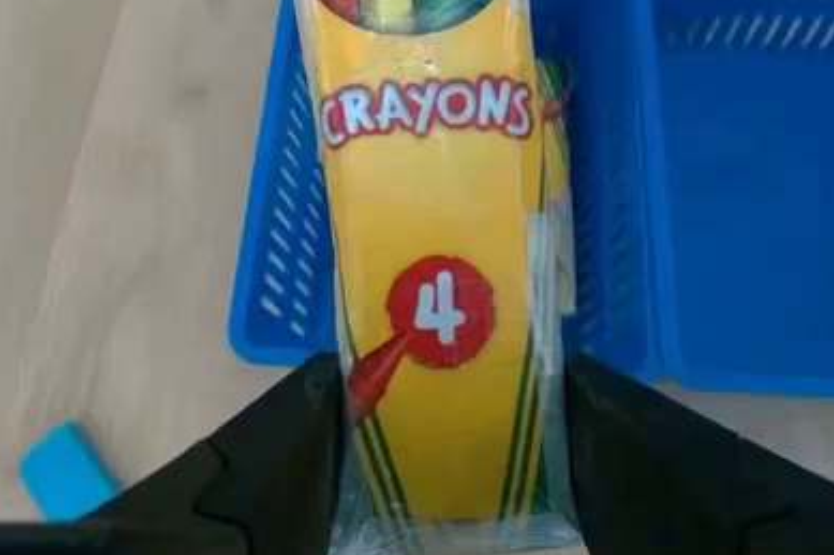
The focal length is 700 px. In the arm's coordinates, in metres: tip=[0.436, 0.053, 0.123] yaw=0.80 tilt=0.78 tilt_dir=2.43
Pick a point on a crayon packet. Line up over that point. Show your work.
Crayon packet: pixel (429, 228)
Where the gripper would land: (442, 373)
Error right in the image ≈ -0.001 m
Error up in the image ≈ 0.013 m
Image right, in the arm's axes = (cos(yaw), sin(yaw)) = (cos(0.80), sin(0.80)) = (0.697, 0.717)
Image up, in the arm's axes = (-sin(yaw), cos(yaw)) = (-0.717, 0.697)
Move = error right * image right + error up * image up = -0.001 * (0.697, 0.717) + 0.013 * (-0.717, 0.697) = (-0.010, 0.008) m
Goal = tip + move = (0.436, 0.053) + (-0.010, 0.008) = (0.426, 0.061) m
Length of the move = sqrt((-0.010)^2 + 0.008^2) = 0.013 m
Lined up before the move (within 0.02 m)? 0.013 < 0.02, so yes
